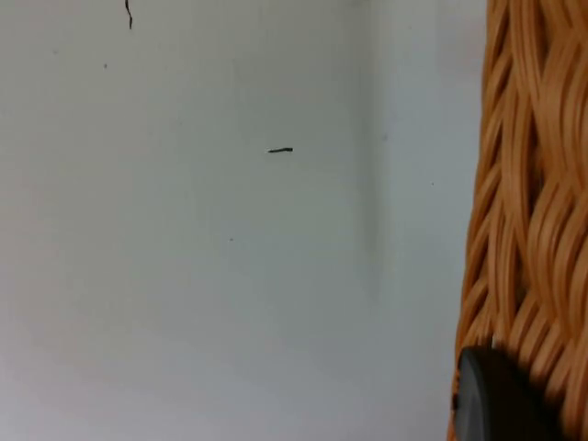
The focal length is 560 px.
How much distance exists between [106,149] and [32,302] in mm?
82

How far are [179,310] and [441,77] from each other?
8.40 inches

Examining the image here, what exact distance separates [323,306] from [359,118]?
0.379 ft

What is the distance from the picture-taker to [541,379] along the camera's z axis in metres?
0.115

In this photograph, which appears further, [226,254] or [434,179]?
[434,179]

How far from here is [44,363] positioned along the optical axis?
0.923 feet

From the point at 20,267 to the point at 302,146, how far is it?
6.23 inches

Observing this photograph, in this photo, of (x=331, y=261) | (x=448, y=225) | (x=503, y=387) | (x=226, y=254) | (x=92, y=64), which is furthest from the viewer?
(x=448, y=225)

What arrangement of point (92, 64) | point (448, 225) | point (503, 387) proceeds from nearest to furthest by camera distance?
point (503, 387) < point (92, 64) < point (448, 225)

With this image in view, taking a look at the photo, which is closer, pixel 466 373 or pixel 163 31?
pixel 466 373

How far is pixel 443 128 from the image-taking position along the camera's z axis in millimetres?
362

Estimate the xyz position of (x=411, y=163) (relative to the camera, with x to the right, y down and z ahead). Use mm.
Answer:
(72, -43, 356)

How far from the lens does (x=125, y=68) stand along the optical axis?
275 millimetres

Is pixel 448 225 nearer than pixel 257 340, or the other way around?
pixel 257 340

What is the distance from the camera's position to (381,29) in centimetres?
33.1

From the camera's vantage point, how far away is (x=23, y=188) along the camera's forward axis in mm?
265

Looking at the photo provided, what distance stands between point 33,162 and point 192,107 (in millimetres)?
80

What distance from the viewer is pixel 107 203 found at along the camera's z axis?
0.282m

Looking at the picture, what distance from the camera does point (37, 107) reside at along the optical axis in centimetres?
26.1

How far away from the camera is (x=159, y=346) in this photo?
0.305 meters

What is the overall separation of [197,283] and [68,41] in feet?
0.441

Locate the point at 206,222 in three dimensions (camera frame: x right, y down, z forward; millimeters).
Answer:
(-49, -4, 305)

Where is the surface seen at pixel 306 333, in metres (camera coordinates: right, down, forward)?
(0.006, 0.062, 0.343)
